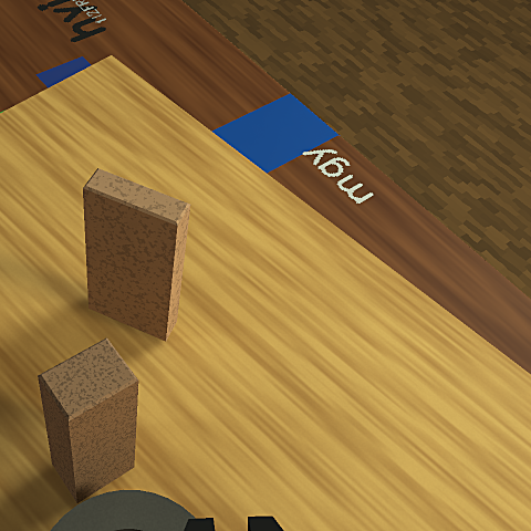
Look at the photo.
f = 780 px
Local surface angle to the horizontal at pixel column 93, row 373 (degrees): 0
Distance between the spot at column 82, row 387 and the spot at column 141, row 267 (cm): 6.5
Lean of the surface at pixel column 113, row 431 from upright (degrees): 0
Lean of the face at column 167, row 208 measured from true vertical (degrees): 90
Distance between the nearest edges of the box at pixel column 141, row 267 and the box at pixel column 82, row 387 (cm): 4.3
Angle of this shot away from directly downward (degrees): 38
